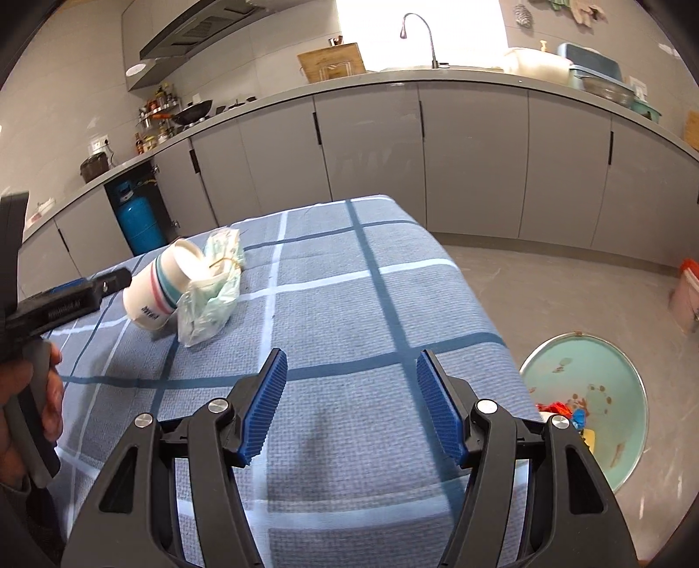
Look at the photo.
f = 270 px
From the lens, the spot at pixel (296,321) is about 0.231 meters away.
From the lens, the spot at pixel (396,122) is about 0.896 meters away.
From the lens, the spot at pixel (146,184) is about 1.440 meters away.
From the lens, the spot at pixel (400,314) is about 0.219 meters away.
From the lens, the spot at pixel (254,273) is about 0.303 meters away.
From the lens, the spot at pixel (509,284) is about 0.932 meters away.
